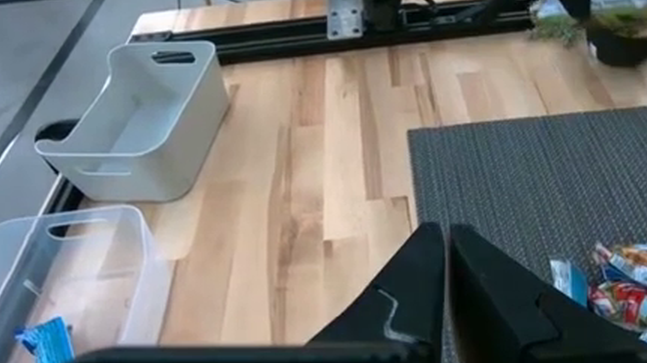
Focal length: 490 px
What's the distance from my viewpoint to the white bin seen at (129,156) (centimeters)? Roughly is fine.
About 47 centimeters
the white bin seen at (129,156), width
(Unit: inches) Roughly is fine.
About 9 inches
